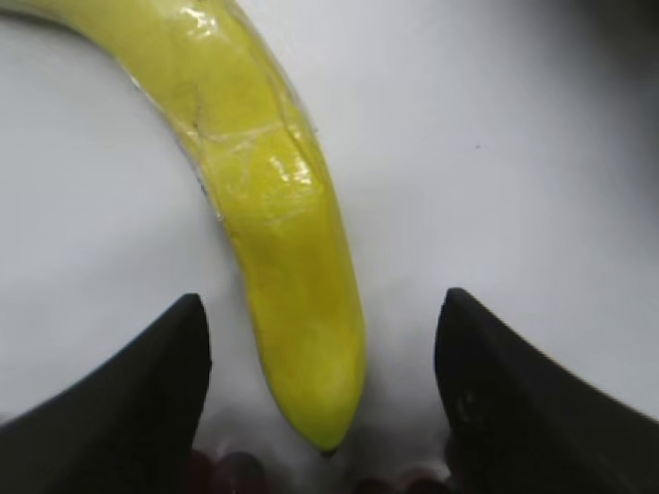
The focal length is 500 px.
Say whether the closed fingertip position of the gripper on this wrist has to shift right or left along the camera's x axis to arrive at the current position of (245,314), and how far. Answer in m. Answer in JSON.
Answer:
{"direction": "left", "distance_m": 0.029}

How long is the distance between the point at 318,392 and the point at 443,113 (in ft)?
0.314

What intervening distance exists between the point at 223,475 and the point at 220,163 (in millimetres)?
93

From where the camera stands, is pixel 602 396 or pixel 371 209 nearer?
pixel 602 396

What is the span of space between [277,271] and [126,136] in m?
0.071

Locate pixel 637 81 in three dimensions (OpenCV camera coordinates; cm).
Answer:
(10.0, -4.8, 16.7)

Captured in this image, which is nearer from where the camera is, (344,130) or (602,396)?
(602,396)

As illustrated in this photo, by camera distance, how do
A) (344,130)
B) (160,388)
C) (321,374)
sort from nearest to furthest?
(160,388) < (321,374) < (344,130)

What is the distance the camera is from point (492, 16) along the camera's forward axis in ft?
0.529

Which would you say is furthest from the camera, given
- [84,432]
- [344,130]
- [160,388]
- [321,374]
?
[344,130]

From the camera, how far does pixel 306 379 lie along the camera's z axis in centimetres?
13.9

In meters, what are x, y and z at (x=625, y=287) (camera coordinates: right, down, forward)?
(0.104, 0.021, 0.181)

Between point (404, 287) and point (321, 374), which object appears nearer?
point (321, 374)

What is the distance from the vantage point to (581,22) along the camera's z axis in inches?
6.41

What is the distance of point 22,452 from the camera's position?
0.207 ft

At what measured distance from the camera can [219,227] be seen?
0.169 meters

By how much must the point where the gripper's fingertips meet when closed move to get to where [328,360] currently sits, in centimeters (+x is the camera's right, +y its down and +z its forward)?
(0.0, 1.1, 1.8)

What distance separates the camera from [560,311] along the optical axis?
181 mm

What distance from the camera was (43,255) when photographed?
0.168 metres

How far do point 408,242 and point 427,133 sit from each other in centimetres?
3.7

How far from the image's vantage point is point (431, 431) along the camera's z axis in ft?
0.591

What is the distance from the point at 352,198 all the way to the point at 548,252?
71 mm

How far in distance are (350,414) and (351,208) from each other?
65mm

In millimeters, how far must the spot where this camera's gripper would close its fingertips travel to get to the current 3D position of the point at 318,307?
17

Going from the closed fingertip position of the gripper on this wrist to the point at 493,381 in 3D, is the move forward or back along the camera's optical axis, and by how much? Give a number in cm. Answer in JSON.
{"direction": "back", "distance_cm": 3.2}

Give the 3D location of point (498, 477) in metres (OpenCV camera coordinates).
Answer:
(0.029, 0.043, 0.087)

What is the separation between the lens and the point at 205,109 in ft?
0.427
